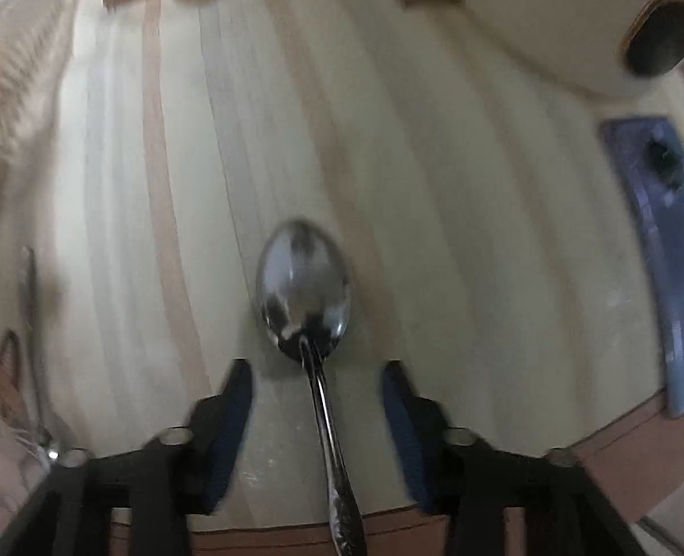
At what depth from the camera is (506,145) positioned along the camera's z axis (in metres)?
0.14

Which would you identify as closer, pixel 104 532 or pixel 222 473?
pixel 104 532

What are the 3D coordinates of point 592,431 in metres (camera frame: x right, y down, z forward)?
(0.119, 0.071, 0.123)

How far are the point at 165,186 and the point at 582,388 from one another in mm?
215

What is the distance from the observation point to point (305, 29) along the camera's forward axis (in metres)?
0.15

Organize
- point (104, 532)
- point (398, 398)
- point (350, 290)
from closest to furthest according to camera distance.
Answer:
point (104, 532) < point (398, 398) < point (350, 290)

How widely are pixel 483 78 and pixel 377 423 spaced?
0.17 m

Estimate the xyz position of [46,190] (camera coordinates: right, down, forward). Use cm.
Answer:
(-18.3, -5.6, 15.8)

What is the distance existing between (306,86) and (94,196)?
12.6cm

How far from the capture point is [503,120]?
141mm

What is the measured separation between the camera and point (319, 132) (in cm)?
14.6

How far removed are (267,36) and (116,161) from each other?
0.349 feet

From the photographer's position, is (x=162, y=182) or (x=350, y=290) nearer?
(x=350, y=290)

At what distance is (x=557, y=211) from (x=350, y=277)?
0.10m

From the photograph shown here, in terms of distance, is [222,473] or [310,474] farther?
[310,474]

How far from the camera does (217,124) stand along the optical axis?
0.15 meters

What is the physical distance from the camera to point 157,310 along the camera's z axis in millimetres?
143

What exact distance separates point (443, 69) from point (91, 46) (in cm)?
24.6

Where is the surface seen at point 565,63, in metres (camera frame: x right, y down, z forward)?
(0.121, -0.112, 0.133)

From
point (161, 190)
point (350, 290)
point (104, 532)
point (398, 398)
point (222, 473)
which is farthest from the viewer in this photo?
point (161, 190)

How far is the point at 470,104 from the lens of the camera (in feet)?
0.47

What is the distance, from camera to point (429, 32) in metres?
0.15

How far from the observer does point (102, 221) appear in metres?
0.15
